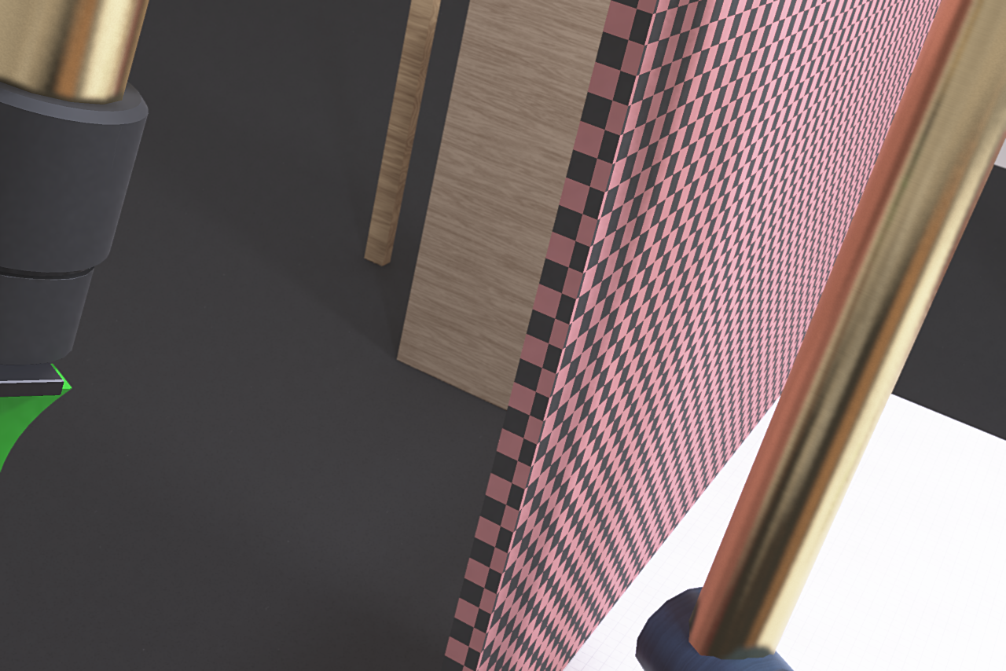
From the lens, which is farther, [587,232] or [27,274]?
[587,232]

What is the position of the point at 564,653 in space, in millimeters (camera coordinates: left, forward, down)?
(-43, 899, 222)

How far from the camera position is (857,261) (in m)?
0.624

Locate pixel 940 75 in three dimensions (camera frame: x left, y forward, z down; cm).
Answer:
(-19.8, 58.2, -11.8)

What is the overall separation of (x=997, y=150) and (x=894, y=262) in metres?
0.069

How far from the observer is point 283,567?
1.984m

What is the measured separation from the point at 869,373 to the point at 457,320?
1.926 metres

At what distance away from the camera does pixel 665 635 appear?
2.435 ft

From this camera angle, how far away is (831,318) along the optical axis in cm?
63.8

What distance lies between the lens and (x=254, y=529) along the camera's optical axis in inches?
80.74

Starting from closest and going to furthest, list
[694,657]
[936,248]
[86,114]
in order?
[86,114] → [936,248] → [694,657]

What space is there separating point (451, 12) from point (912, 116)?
16.461 feet

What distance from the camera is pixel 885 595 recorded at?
1.088 meters

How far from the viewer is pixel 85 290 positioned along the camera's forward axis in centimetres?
42.3

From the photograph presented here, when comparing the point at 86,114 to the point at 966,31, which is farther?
the point at 966,31

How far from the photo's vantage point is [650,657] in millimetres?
749

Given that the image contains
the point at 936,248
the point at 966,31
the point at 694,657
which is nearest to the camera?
the point at 966,31

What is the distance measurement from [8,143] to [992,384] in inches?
123.36

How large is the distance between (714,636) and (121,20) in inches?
18.93

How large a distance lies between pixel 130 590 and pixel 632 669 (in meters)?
1.133

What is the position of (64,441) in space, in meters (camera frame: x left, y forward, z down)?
(0.734, 2.149, 0.178)

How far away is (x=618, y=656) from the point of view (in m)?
0.944
